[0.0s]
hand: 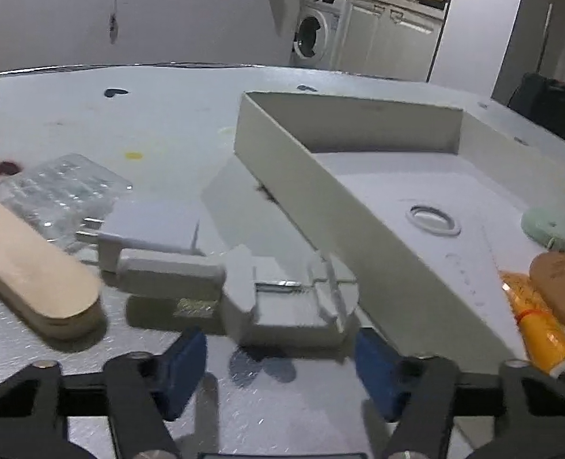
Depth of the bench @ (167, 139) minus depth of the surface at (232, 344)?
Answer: 0.168 m.
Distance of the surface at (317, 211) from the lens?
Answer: 0.251 m.
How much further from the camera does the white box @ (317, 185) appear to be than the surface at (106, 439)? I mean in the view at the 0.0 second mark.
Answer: 0.111 m.
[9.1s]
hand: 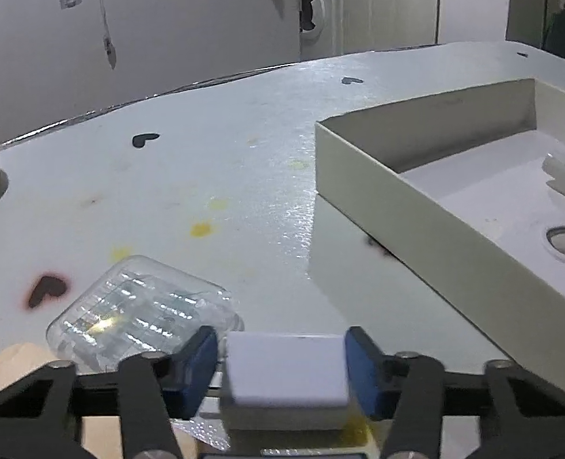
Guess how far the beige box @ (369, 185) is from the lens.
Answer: 0.238 m.
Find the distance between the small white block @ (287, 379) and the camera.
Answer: 0.152 m.
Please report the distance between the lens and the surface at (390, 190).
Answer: 0.222 m.
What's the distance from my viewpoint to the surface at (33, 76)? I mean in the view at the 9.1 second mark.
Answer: 0.941 m.
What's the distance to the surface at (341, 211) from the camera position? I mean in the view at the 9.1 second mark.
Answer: 0.280 m.
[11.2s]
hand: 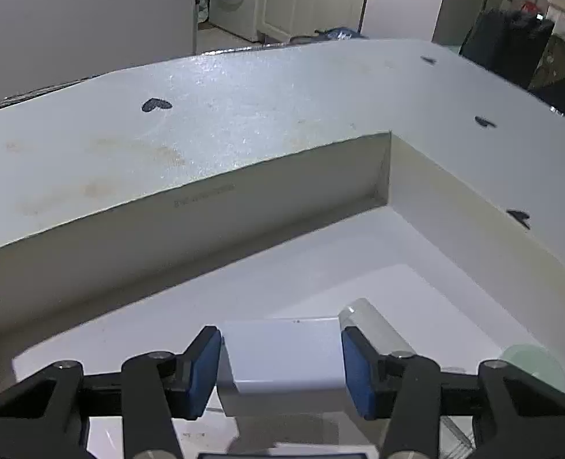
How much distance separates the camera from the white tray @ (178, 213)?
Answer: 0.215 m.
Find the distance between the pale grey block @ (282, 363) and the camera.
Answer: 0.130 m.
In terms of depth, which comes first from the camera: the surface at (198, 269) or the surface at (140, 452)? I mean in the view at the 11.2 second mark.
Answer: The surface at (140, 452).
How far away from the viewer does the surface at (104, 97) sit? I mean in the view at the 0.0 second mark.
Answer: 0.428 m.
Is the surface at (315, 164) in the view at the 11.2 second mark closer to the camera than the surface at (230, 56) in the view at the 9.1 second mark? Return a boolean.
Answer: True
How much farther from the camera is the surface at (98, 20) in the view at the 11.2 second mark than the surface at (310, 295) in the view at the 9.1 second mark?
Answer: 0.731 m.
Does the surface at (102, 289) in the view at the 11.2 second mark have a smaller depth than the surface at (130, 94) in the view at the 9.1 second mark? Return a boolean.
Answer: True
